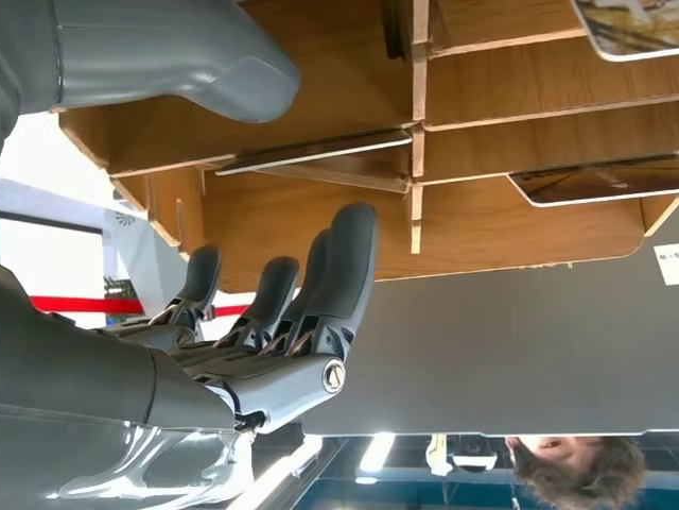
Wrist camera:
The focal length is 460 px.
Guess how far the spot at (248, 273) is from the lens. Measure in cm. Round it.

21 cm

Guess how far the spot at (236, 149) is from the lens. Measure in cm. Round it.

15 cm

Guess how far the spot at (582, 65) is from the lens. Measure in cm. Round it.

14 cm

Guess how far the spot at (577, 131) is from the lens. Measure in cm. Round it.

16 cm

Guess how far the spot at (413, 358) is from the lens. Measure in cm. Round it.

34 cm

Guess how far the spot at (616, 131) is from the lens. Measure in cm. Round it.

16 cm

